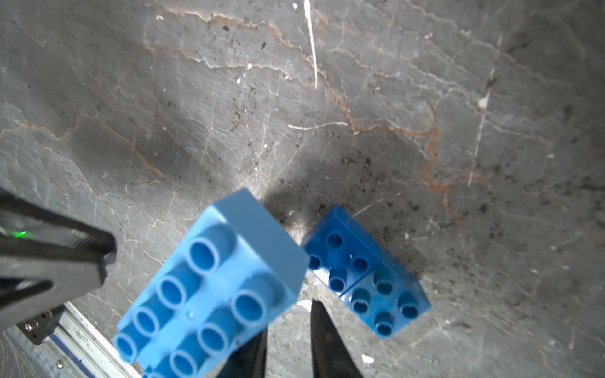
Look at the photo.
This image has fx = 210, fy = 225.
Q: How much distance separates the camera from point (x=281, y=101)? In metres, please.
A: 0.117 metres
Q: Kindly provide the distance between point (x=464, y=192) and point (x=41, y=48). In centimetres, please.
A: 28.5 centimetres
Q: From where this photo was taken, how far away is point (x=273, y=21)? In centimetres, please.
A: 10.9 centimetres
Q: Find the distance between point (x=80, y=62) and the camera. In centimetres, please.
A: 14.4 centimetres
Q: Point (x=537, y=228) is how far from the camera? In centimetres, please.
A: 10.1 centimetres
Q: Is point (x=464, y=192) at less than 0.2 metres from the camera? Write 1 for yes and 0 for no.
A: 1
